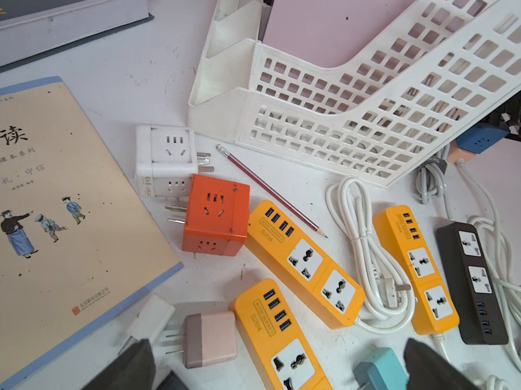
The fingertips would draw even with the socket at column 278, row 243 after a forward move of 18.7 centimeters.
The lateral shift required before the jaws line up with the socket at column 278, row 243 is 0.3 centimeters right.
Measured along the approach axis, the fingertips are short of the pink USB plug at column 209, row 329 by 10.9 centimeters.
